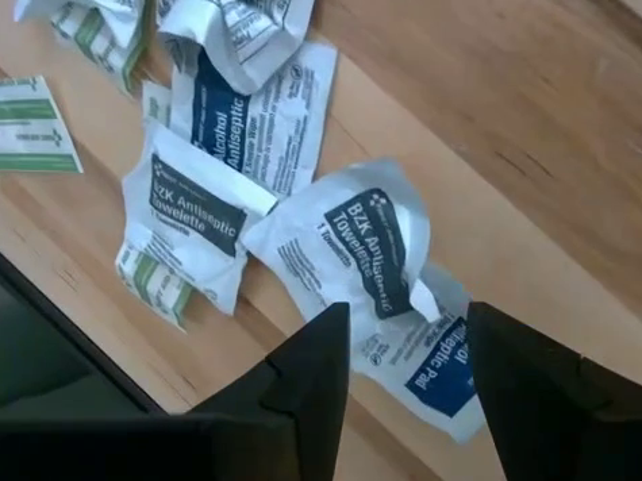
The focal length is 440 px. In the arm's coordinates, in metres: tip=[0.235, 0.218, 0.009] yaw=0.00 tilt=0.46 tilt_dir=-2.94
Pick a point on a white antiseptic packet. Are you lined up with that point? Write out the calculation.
White antiseptic packet: pixel (342, 238)
Where the gripper would land: (424, 305)
Gap right in the image ≈ -0.026 m
Gap up in the image ≈ 0.012 m
Image right, in the arm's axes = (cos(yaw), sin(yaw)) = (cos(0.00), sin(0.00)) = (1.000, 0.000)
Image up, in the arm's axes = (-sin(yaw), cos(yaw)) = (0.000, 1.000)
Move = gap right * image right + gap up * image up = -0.026 * (1.000, 0.000) + 0.012 * (0.000, 1.000) = (-0.026, 0.012) m
Target = tip + move = (0.235, 0.218) + (-0.026, 0.012) = (0.209, 0.230) m
Distance to move = sqrt((-0.026)^2 + 0.012^2) = 0.029 m
Lined up (within 0.02 m)? 0.029 >= 0.02, so no
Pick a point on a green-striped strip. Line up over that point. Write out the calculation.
Green-striped strip: pixel (18, 108)
Where the gripper would land: (424, 305)
Gap right in the image ≈ -0.164 m
Gap up in the image ≈ 0.039 m
Image right, in the arm's axes = (cos(yaw), sin(yaw)) = (cos(0.00), sin(0.00)) = (1.000, 0.000)
Image up, in the arm's axes = (-sin(yaw), cos(yaw)) = (0.000, 1.000)
Move = gap right * image right + gap up * image up = -0.164 * (1.000, 0.000) + 0.039 * (0.000, 1.000) = (-0.164, 0.039) m
Target = tip + move = (0.235, 0.218) + (-0.164, 0.039) = (0.071, 0.257) m
Distance to move = sqrt((-0.164)^2 + 0.039^2) = 0.169 m
Lined up before the move (within 0.02 m)? 0.169 >= 0.02, so no
